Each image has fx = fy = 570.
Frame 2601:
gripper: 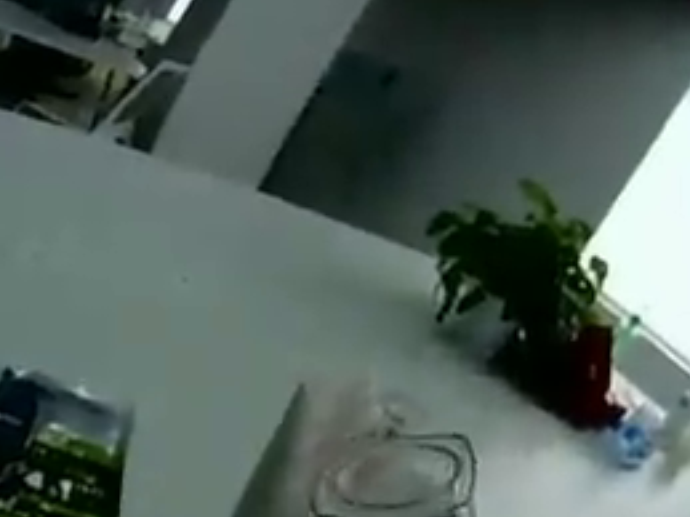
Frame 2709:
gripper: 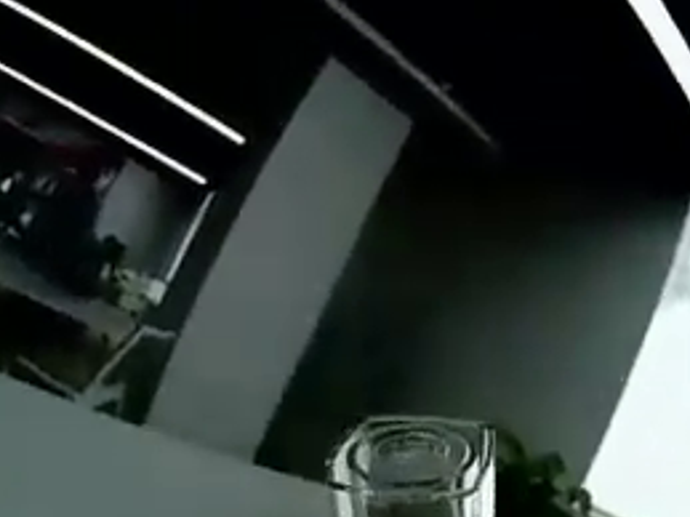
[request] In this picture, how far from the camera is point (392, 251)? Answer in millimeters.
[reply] 3977
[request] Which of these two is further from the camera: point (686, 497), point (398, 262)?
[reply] point (398, 262)
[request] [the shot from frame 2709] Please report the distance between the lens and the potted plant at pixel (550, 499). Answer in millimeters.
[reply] 940
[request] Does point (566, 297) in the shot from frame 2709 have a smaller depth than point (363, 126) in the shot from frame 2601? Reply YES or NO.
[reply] YES
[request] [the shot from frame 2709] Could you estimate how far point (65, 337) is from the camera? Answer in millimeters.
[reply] 3412
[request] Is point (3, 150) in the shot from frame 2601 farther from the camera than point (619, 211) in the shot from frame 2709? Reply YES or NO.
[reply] NO
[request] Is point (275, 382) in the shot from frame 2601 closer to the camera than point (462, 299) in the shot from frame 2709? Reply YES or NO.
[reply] YES
